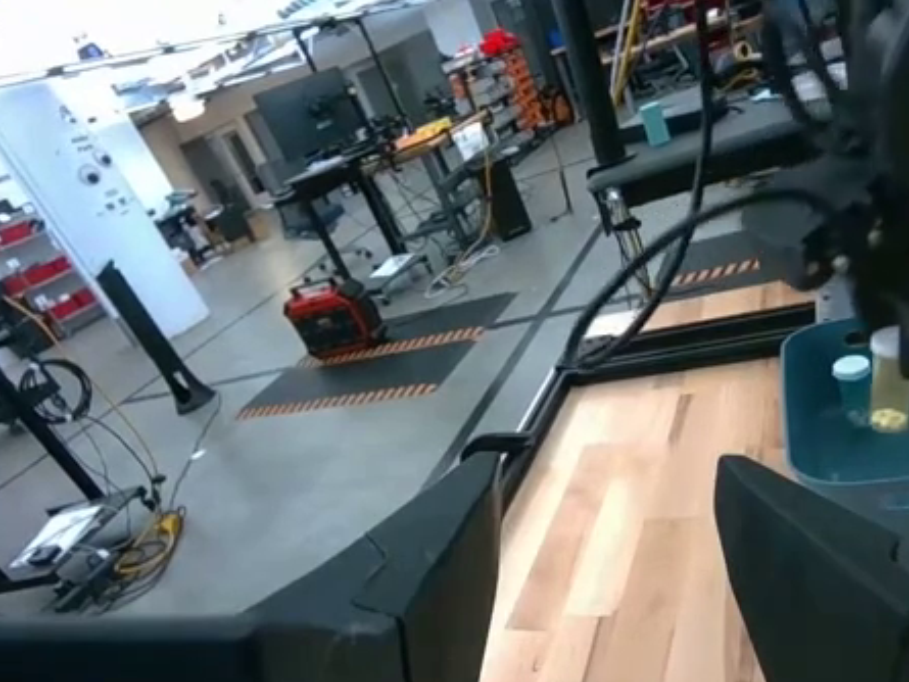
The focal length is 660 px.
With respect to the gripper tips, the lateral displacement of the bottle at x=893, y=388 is twenty centimetres to the right.
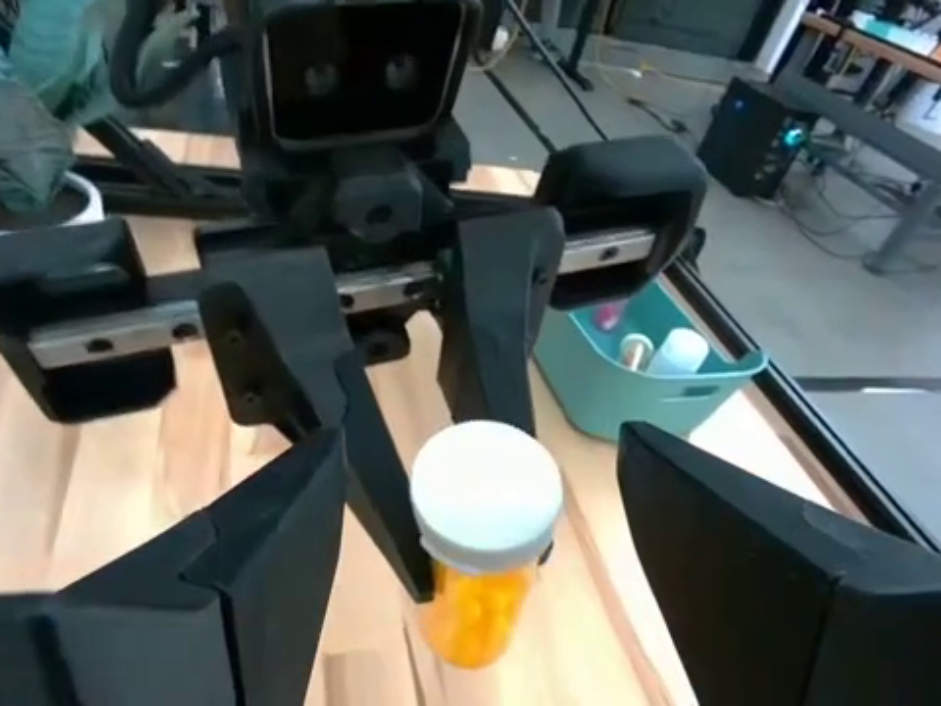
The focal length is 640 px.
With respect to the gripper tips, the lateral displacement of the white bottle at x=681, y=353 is seventeen centimetres to the right.
